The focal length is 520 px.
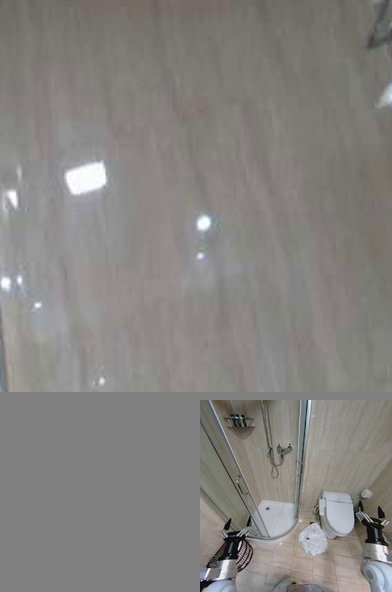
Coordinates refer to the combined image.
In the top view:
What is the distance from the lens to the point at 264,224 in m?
1.15

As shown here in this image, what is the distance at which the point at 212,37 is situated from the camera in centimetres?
127.9

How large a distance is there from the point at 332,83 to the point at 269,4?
21.6 centimetres

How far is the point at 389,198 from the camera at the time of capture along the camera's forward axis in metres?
1.17

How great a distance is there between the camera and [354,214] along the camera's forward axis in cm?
116.1

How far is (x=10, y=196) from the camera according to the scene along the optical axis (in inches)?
45.48

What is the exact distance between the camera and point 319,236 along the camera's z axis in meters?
1.15

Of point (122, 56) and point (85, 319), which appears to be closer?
point (85, 319)

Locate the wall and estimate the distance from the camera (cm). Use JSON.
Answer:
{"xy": [205, 141], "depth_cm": 120.3}

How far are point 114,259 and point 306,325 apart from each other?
0.42m

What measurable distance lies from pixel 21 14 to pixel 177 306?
0.67 metres

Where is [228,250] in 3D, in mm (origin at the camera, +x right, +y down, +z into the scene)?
(67, 88, 1132)

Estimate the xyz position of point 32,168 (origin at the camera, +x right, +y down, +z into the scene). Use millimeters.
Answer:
(-376, -47, 1175)

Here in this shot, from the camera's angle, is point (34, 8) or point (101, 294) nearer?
point (101, 294)

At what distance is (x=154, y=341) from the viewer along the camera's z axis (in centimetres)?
107.0

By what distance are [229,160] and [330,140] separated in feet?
0.76

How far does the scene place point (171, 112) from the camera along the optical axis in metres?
1.22
